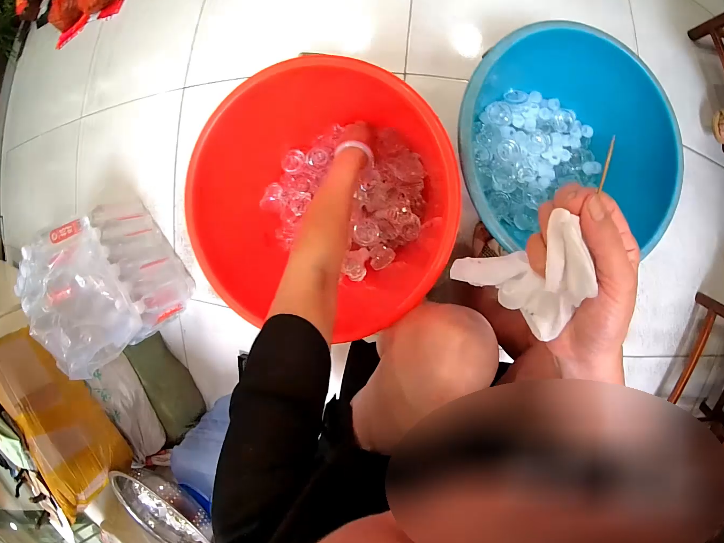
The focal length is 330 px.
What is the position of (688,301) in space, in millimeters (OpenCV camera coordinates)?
(903, 87, 567)

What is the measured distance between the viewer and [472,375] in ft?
0.924

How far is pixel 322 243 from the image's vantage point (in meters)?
0.363

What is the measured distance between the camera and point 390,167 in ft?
1.798

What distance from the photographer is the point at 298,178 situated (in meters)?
0.608

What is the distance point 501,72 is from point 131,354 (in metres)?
1.105

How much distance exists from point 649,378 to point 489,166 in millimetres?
773

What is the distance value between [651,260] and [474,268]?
0.737 m

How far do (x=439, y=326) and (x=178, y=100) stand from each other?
85.1cm

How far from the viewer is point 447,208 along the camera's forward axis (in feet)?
1.146

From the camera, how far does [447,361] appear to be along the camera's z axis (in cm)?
28.9

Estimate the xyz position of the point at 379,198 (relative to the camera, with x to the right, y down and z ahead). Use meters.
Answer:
(0.031, -0.128, 0.567)

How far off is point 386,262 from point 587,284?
18.25 inches

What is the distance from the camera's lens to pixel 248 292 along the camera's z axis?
0.546 meters

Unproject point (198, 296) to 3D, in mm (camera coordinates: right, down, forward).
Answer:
(-446, 69, 817)

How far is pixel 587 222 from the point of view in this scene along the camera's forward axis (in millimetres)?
130

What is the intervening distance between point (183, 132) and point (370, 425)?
0.817 m

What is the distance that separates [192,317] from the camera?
2.794ft
